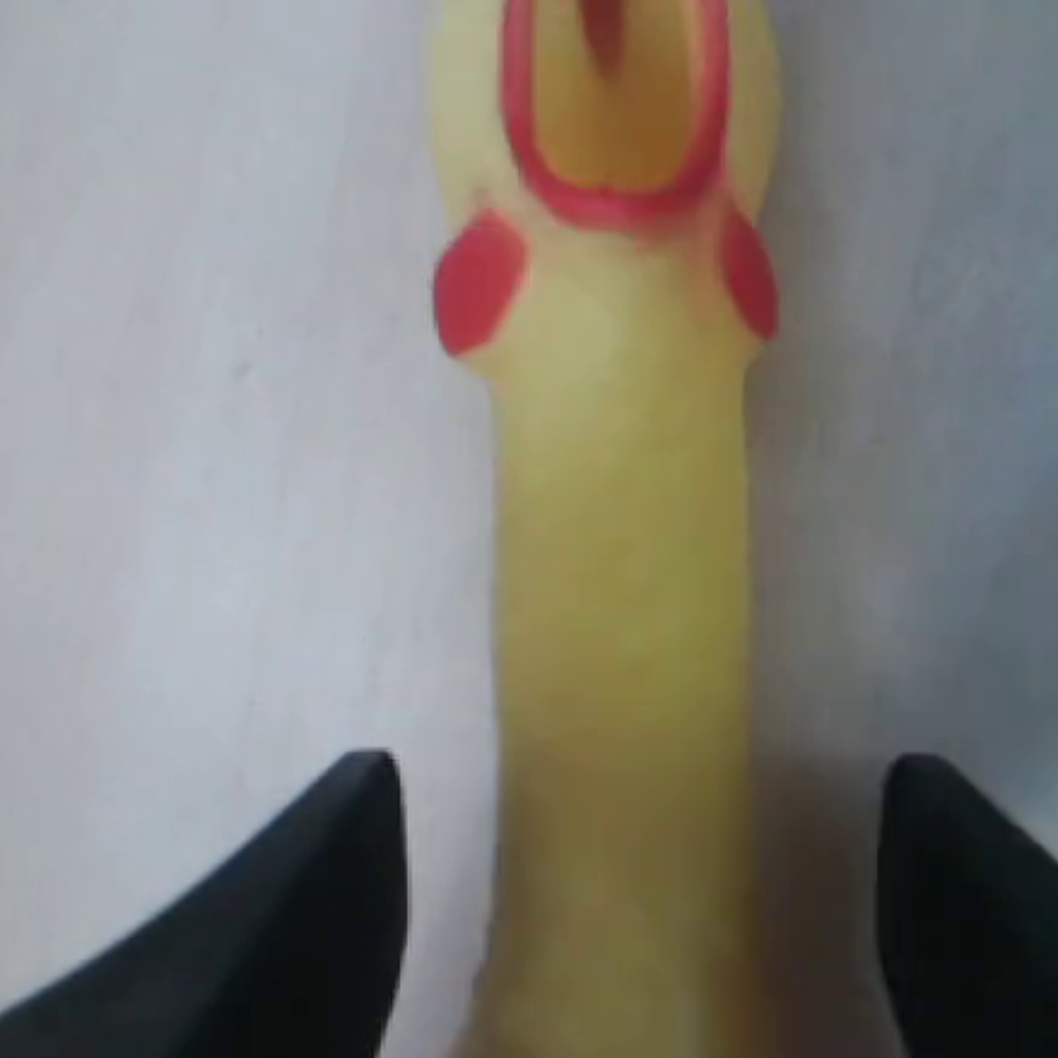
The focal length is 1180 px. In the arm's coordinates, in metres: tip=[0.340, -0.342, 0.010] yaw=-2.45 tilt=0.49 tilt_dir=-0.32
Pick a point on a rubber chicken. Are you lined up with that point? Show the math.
Rubber chicken: pixel (601, 121)
Spot straight below the gripper: (650, 836)
Gap right in the picture ≈ -0.001 m
Gap up in the picture ≈ 0.068 m
Picture right, in the arm's axes = (cos(yaw), sin(yaw)) = (cos(-2.45), sin(-2.45)) = (-0.770, -0.638)
Picture up, in the arm's axes = (-sin(yaw), cos(yaw)) = (0.638, -0.770)
Move = gap right * picture right + gap up * picture up = -0.001 * (-0.770, -0.638) + 0.068 * (0.638, -0.770) = (0.044, -0.052) m
New position = tip + move = (0.340, -0.342) + (0.044, -0.052) = (0.384, -0.394) m
Length of the move = sqrt(0.044^2 + (-0.052)^2) = 0.068 m
Lined up (within 0.02 m)? 0.068 >= 0.02, so no
